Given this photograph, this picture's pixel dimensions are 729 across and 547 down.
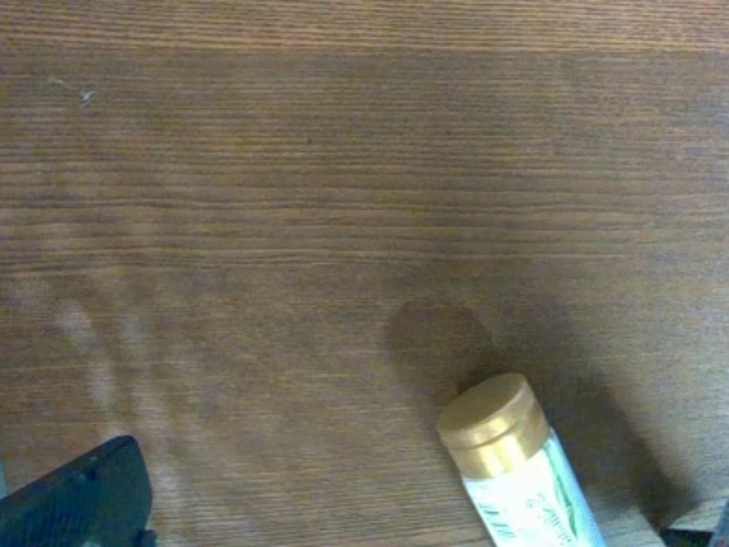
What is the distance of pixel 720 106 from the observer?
291 millimetres

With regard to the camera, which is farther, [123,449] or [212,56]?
[212,56]

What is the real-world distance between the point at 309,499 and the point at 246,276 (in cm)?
11.6

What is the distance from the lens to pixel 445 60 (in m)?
0.294

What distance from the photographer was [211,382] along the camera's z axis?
309 millimetres

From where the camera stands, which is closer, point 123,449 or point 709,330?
point 123,449

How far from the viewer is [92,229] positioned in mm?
305

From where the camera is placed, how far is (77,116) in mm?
301

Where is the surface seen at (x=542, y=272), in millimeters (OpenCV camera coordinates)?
(91, 0, 301)

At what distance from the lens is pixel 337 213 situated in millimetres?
301

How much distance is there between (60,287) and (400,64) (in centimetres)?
19.4

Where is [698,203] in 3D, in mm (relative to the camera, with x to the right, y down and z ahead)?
(176, -37, 296)

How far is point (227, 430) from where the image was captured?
12.24 inches

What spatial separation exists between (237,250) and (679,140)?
0.232m

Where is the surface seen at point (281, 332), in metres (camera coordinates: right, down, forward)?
(-0.039, 0.029, 0.306)

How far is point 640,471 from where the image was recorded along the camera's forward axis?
0.308 meters

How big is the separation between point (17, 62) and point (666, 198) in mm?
322

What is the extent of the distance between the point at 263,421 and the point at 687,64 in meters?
0.283

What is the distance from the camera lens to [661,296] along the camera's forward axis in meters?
0.300

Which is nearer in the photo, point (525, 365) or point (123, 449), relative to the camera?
point (123, 449)

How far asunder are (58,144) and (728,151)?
0.333 metres
